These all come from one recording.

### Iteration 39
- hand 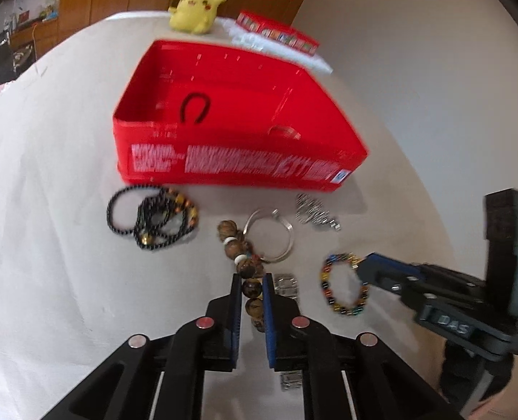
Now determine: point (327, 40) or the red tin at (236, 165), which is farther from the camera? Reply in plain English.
It would be point (327, 40).
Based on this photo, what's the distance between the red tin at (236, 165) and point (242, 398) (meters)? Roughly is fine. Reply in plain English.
It's about 0.19 m.
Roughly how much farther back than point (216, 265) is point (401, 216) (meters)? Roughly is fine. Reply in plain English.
Something like 0.14 m.

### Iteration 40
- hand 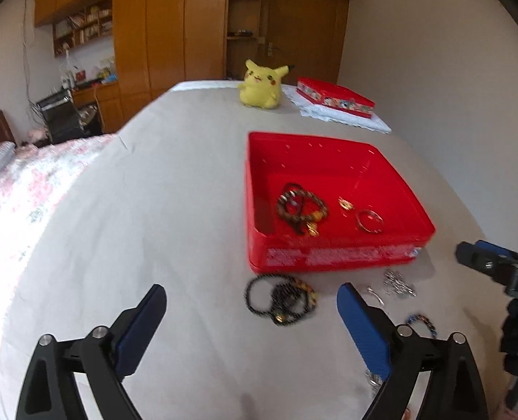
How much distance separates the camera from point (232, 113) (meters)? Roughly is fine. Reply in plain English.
The camera is 0.60 m from point (232, 113).
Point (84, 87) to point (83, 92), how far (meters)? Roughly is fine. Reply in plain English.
It comes to 0.18 m.

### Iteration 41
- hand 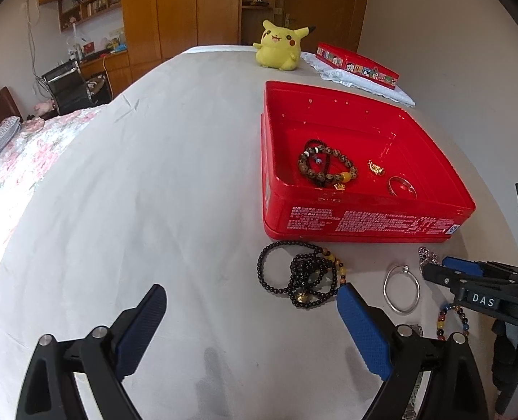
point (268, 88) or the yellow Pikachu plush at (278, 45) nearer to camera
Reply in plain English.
Point (268, 88) is closer.
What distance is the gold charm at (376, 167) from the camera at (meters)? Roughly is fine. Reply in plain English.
Roughly 0.28 m.
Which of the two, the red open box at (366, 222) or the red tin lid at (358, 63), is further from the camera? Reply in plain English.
The red tin lid is the more distant one.
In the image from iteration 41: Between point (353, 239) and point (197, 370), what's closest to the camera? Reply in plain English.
Going with point (197, 370).
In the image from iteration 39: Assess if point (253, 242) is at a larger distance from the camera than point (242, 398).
Yes
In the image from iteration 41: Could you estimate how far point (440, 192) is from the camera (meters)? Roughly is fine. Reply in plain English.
Estimated at 0.23 m.
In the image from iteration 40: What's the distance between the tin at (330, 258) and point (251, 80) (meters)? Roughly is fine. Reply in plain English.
My estimate is 0.58 m.
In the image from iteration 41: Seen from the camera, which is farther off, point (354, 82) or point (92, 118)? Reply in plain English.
Point (92, 118) is the more distant one.
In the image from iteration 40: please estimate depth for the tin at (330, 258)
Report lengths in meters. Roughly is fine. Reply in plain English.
Roughly 0.23 m from the viewpoint.
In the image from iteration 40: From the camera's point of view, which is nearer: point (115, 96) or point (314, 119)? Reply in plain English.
Point (314, 119) sits closer.
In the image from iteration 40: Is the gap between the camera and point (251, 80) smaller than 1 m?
Yes
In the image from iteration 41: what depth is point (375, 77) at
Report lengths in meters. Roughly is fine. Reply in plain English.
Close to 0.57 m.
